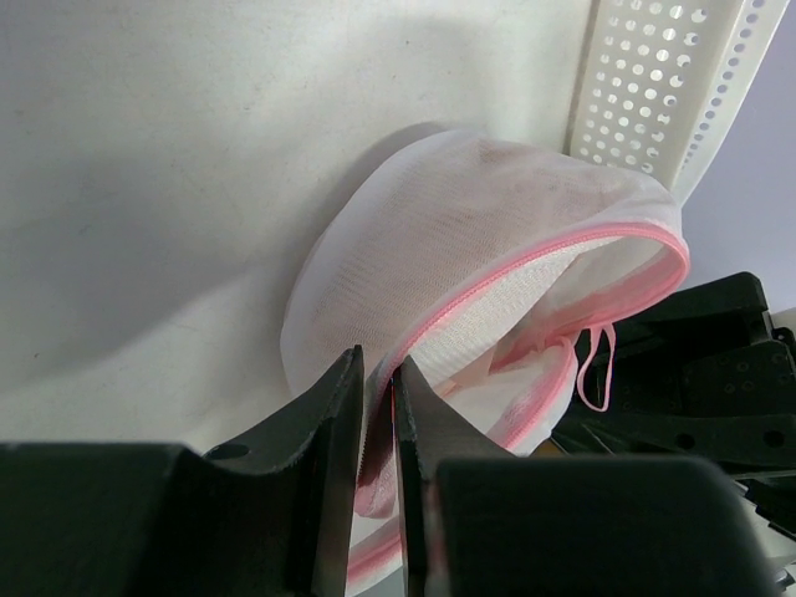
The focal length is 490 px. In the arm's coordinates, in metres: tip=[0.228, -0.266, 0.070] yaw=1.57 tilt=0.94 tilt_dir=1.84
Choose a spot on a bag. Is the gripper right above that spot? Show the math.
Bag: pixel (481, 249)
Where the gripper would land: (248, 286)
Gap right in the image ≈ 0.043 m
Gap up in the image ≈ 0.022 m
Image right, in the arm's axes = (cos(yaw), sin(yaw)) = (cos(1.57), sin(1.57)) = (0.001, 1.000)
Image up, in the arm's axes = (-sin(yaw), cos(yaw)) = (-1.000, 0.001)
Move = gap right × image right + gap up × image up = 0.043 × (0.001, 1.000) + 0.022 × (-1.000, 0.001) = (-0.022, 0.043) m
New position = tip + move = (0.228, -0.266) + (-0.022, 0.043) = (0.206, -0.223) m
Distance to move = √((-0.022)² + 0.043²) = 0.048 m
Lined up (within 0.02 m)? 0.048 ≥ 0.02, so no
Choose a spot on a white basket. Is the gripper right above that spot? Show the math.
White basket: pixel (669, 69)
Where the gripper would land: (248, 286)
Gap right in the image ≈ 0.266 m
Gap up in the image ≈ 0.038 m
Image right, in the arm's axes = (cos(yaw), sin(yaw)) = (cos(1.57), sin(1.57)) = (0.001, 1.000)
Image up, in the arm's axes = (-sin(yaw), cos(yaw)) = (-1.000, 0.001)
Move = gap right × image right + gap up × image up = 0.266 × (0.001, 1.000) + 0.038 × (-1.000, 0.001) = (-0.038, 0.266) m
New position = tip + move = (0.228, -0.266) + (-0.038, 0.266) = (0.190, 0.000) m
Distance to move = √((-0.038)² + 0.266²) = 0.269 m
Lined up (within 0.02 m)? 0.269 ≥ 0.02, so no
